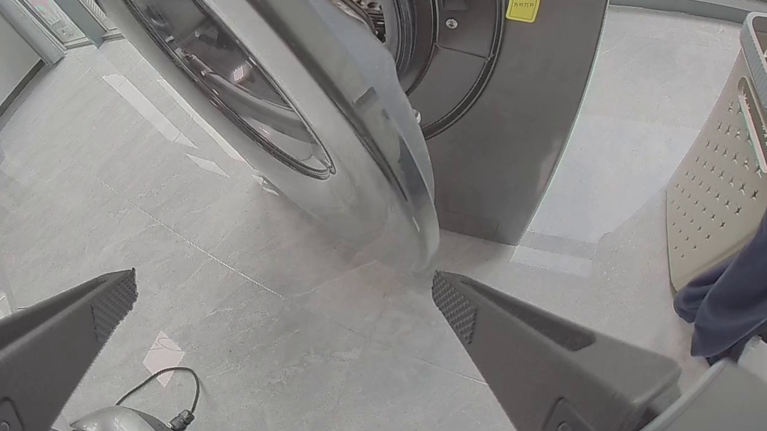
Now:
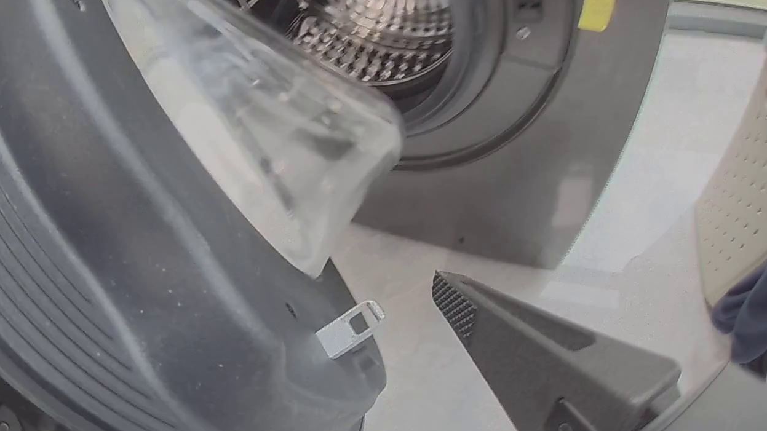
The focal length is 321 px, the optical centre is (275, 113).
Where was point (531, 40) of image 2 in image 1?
[461, 29]
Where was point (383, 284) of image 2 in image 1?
[349, 254]
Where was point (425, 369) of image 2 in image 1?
[389, 336]
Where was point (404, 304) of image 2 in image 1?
[370, 273]
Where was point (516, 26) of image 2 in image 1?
[445, 16]
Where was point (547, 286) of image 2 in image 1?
[508, 261]
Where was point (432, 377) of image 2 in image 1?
[395, 344]
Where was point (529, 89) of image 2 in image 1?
[464, 77]
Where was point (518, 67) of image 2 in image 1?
[452, 55]
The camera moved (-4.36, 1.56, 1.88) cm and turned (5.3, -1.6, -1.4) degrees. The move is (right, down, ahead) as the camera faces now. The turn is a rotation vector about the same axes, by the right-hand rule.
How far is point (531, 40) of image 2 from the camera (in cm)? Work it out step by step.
In image 1: (461, 29)
Lens distortion: too large to triangulate
Depth by eye ~ 19.1 cm
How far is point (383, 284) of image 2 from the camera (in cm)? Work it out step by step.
In image 1: (349, 254)
Lens distortion: too large to triangulate
Depth by eye ~ 51.8 cm
